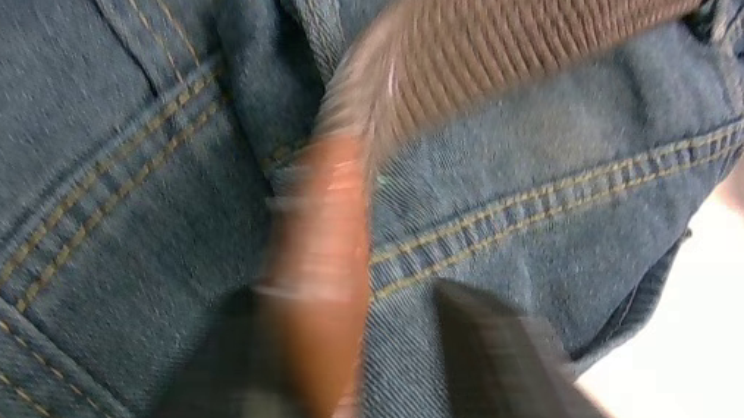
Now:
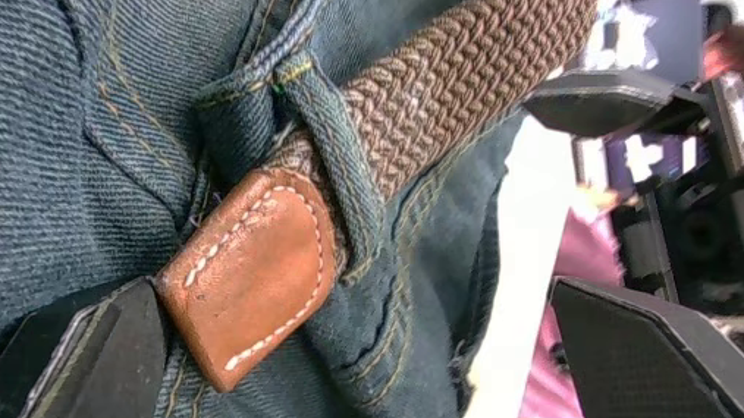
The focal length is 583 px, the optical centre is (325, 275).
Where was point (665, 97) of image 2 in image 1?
out of view
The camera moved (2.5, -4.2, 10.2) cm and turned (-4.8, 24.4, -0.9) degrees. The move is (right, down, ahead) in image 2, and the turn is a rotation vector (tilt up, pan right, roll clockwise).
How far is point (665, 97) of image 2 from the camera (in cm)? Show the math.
In image 1: out of view, so can't triangulate
Estimated depth ≈ 17.7 cm
